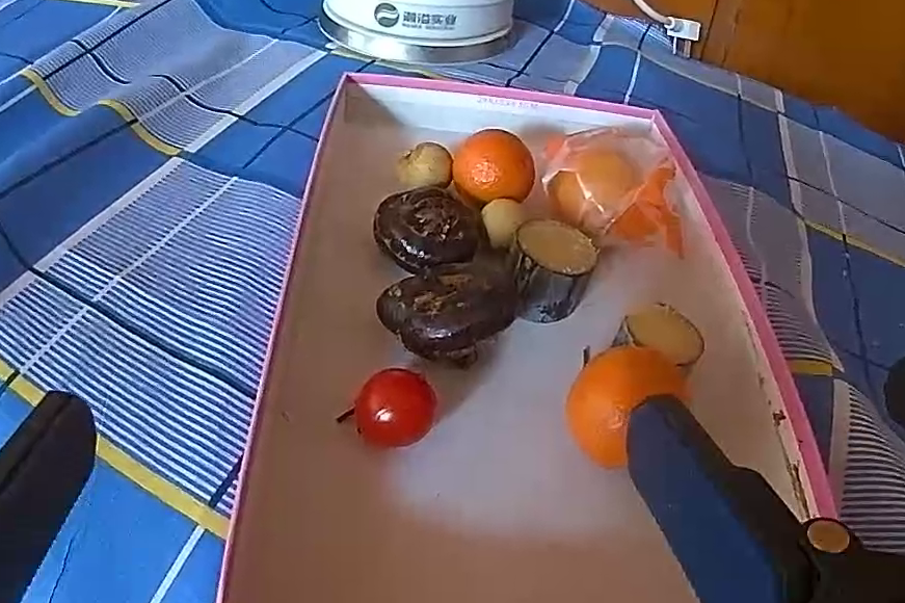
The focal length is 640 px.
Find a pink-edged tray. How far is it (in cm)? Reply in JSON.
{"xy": [471, 565], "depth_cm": 17.0}
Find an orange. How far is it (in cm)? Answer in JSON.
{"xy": [621, 376], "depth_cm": 18.4}
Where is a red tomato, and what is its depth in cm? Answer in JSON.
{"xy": [396, 400], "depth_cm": 19.3}
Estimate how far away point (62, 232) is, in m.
0.278
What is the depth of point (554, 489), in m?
0.191
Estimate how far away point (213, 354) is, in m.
0.229
